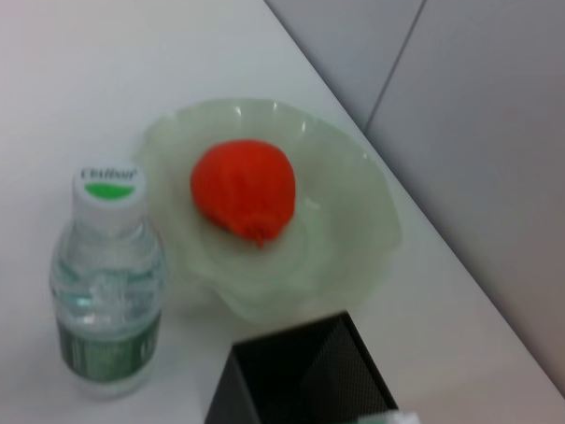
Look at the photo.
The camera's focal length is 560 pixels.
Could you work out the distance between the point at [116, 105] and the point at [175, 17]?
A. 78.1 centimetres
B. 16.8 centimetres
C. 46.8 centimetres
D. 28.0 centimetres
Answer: B. 16.8 centimetres
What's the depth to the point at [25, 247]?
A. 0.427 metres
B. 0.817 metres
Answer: A. 0.427 metres
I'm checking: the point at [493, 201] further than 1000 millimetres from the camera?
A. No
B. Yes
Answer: A. No
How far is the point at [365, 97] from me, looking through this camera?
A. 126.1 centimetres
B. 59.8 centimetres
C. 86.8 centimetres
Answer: B. 59.8 centimetres
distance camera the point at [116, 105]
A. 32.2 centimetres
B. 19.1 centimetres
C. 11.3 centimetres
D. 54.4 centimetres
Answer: D. 54.4 centimetres
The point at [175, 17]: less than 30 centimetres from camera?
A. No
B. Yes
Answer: A. No
